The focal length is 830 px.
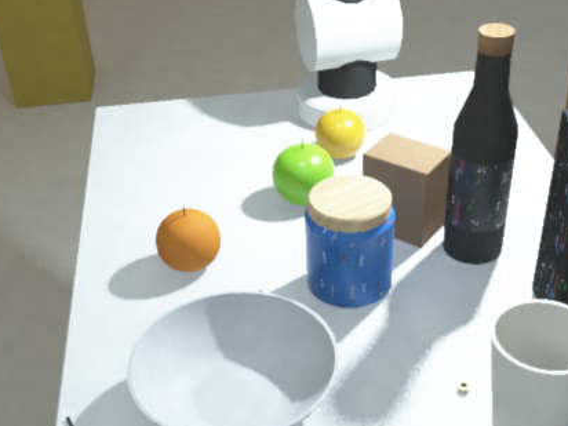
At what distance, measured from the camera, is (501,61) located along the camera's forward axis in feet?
2.355

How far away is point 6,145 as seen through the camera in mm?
2638

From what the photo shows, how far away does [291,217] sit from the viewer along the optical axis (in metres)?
0.906

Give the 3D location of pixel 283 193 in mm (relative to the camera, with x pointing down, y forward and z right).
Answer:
(-21, 901, -1)

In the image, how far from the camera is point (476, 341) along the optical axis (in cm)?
73.4

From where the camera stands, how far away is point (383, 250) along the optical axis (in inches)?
29.40

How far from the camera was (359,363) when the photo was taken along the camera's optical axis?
0.718 meters

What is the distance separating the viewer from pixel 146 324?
2.535ft

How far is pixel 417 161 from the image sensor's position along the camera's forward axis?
81.6cm

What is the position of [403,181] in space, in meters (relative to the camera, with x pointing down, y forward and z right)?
(-0.031, 0.819, 0.117)
